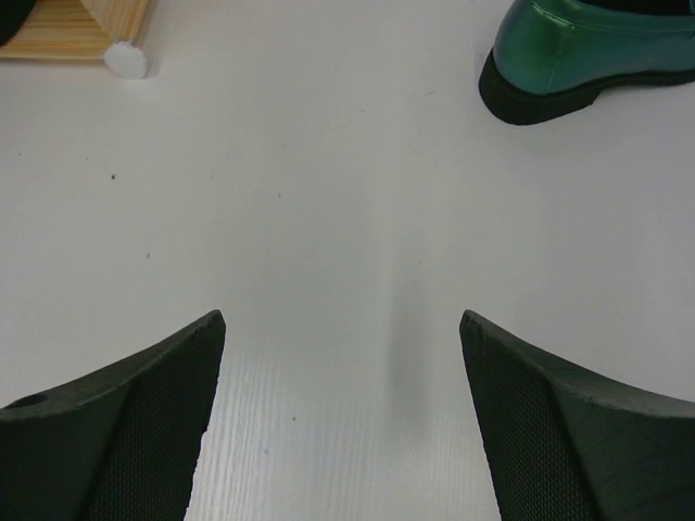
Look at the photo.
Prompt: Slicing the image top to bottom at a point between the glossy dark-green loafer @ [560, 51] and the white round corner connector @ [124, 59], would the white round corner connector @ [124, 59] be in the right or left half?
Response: left

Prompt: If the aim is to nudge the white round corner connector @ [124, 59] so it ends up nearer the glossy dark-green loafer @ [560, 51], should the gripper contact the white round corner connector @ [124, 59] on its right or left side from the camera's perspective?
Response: left

